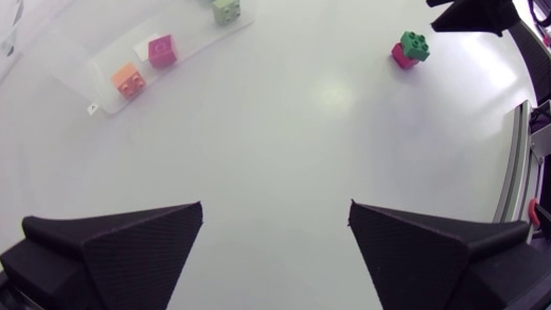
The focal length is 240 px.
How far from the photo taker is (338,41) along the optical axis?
0.285 meters

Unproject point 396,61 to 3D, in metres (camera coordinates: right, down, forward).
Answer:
(0.167, -0.127, 0.281)

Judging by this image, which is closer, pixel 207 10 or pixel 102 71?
pixel 102 71

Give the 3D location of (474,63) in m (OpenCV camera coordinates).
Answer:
(0.366, -0.164, 0.304)

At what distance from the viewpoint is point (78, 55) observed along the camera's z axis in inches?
5.53

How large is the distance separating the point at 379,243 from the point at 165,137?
224mm

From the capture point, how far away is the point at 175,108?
0.805ft

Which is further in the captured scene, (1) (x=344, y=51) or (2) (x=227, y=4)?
(1) (x=344, y=51)

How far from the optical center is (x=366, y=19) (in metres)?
0.305

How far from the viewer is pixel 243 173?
22.8cm

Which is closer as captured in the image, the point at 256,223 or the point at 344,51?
the point at 256,223

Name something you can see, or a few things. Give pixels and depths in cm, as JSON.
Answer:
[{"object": "pink brick", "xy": [402, 58], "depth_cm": 26.8}]

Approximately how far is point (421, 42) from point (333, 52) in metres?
0.121

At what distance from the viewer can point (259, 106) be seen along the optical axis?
0.250 metres

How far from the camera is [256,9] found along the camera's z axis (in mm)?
297

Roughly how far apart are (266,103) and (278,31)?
113 millimetres

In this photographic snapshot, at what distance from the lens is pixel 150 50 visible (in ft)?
0.679

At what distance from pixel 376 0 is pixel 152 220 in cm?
43.9
